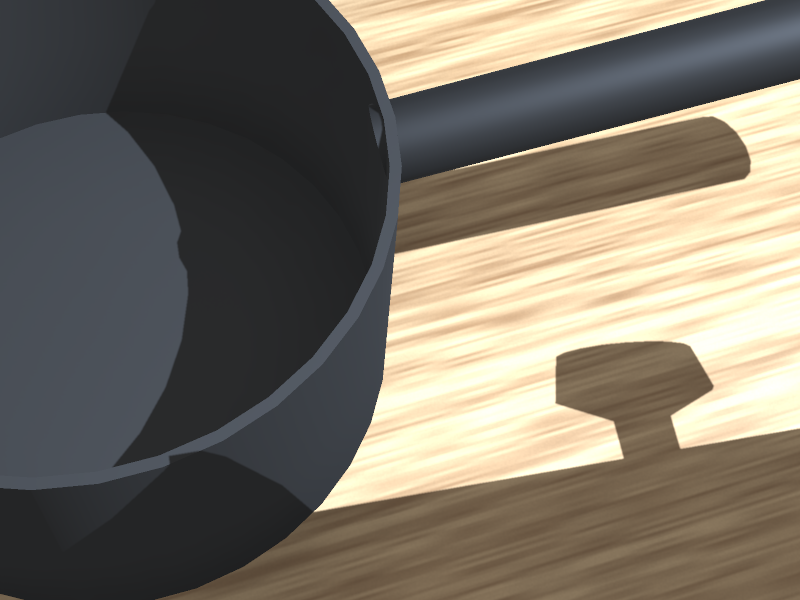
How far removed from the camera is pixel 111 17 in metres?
0.486

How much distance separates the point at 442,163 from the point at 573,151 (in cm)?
11.6

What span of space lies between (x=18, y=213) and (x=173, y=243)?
0.162 ft

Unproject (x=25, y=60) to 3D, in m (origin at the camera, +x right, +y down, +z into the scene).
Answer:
(-0.113, -0.072, 0.496)

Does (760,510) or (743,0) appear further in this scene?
(743,0)

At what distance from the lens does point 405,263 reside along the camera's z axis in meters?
0.508

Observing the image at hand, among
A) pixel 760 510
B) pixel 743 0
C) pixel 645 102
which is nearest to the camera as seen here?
pixel 645 102

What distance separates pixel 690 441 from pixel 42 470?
18.7 centimetres

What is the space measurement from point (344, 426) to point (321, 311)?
62mm

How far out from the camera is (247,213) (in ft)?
1.674

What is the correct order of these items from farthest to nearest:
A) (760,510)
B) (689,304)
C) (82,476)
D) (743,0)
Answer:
1. (743,0)
2. (689,304)
3. (760,510)
4. (82,476)

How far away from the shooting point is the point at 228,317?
0.493 m

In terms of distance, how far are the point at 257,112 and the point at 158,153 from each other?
0.037 meters

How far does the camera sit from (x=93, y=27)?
490 millimetres

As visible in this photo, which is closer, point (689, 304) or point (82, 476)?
point (82, 476)

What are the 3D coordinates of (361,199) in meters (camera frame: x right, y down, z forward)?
(-0.011, -0.029, 0.479)

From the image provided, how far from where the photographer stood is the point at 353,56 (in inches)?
16.98

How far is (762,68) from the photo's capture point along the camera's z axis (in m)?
0.415

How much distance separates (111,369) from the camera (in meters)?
0.485

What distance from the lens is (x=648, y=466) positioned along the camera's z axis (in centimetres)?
47.8

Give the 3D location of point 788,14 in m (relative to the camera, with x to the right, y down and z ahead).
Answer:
(0.097, -0.072, 0.414)

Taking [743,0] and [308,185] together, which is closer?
[308,185]

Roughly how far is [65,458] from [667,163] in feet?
0.686
